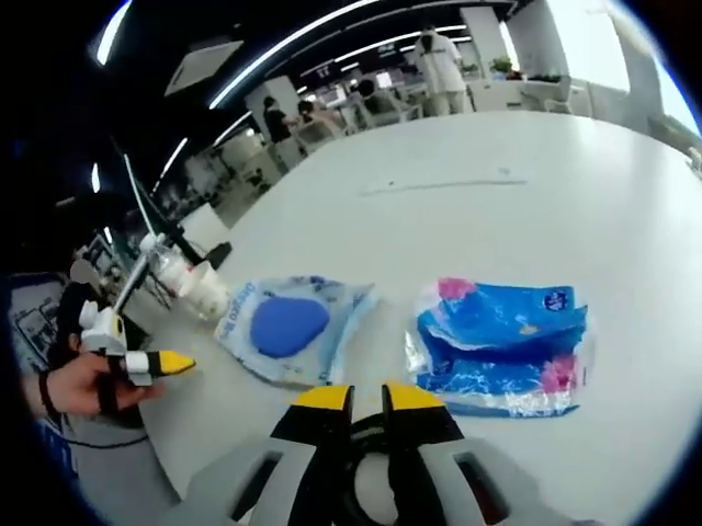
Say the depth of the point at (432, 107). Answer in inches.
approx. 81.1 in
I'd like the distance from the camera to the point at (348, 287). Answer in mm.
approx. 241 mm
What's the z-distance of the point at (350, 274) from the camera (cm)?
approx. 27.2 cm
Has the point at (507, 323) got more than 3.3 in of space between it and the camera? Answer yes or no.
yes
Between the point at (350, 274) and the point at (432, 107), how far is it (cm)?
approx. 271.3 cm
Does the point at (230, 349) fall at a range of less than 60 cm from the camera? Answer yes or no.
yes
